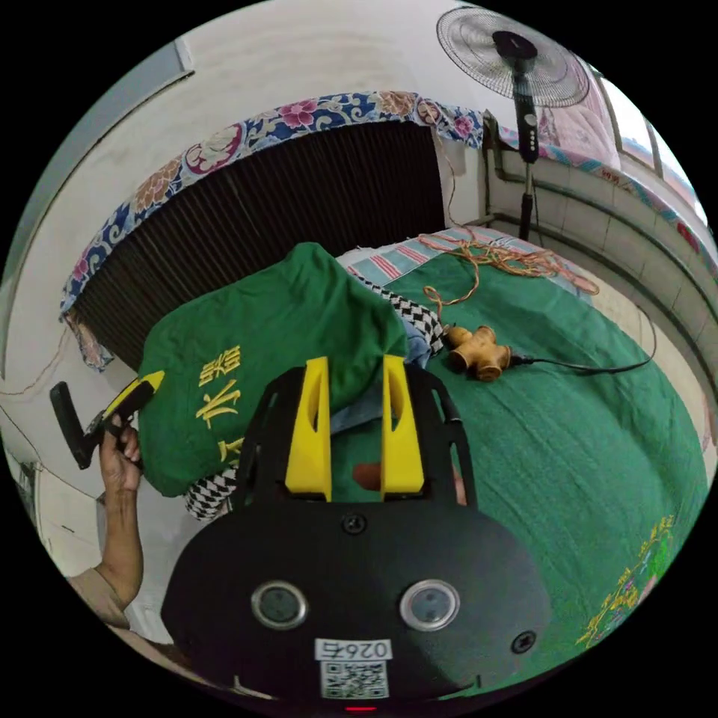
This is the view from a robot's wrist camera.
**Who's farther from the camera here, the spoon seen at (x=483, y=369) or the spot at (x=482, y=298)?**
not found

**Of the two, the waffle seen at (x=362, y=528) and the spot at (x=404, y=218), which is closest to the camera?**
not in view

